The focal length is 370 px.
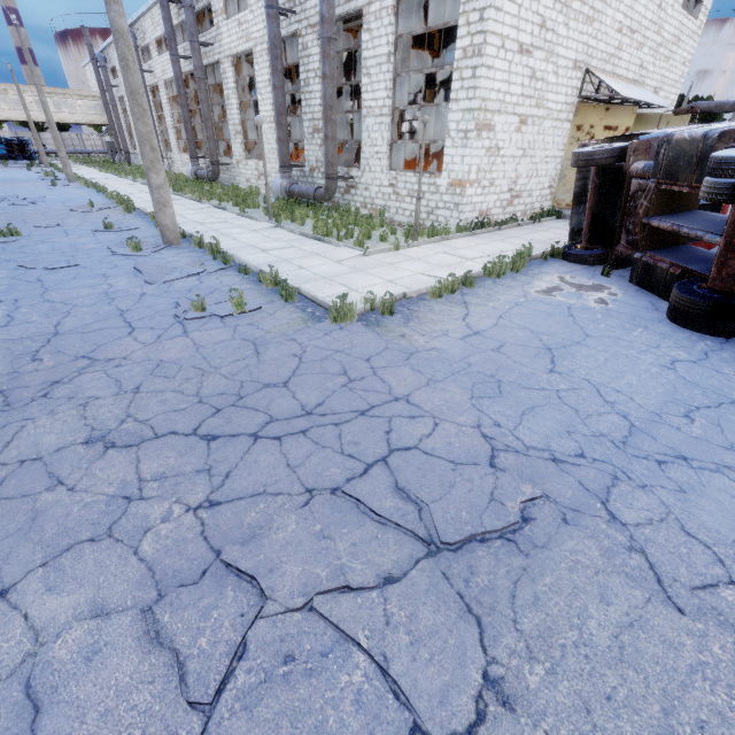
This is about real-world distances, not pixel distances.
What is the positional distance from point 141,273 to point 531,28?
1356 centimetres

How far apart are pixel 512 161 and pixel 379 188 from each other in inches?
205

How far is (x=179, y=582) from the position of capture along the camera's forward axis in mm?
2520

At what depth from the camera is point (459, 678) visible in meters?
2.10

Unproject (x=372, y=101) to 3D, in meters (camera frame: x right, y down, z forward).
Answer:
(0.20, -10.33, 14.28)

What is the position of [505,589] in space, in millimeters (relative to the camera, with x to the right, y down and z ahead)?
(949, 1525, 2521)

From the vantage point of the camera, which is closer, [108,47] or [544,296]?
[544,296]

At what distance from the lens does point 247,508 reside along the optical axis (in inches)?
120

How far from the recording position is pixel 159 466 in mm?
3418

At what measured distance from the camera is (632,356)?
5457mm

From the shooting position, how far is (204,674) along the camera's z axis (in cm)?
206

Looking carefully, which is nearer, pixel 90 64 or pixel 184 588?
pixel 184 588

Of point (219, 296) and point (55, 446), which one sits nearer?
point (55, 446)

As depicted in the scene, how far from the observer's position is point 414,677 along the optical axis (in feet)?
6.80

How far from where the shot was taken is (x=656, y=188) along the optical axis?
24.5 ft

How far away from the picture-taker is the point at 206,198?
749 inches

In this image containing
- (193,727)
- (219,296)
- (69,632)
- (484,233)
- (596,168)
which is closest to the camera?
(193,727)

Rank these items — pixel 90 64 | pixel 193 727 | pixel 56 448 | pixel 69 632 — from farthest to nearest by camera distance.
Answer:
pixel 90 64
pixel 56 448
pixel 69 632
pixel 193 727

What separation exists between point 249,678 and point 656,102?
2302 cm

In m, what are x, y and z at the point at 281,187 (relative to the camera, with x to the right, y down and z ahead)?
(-4.33, -9.09, 18.58)

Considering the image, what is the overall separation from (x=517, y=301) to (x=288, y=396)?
5202 millimetres

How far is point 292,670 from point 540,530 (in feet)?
6.59

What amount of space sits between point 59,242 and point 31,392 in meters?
9.07
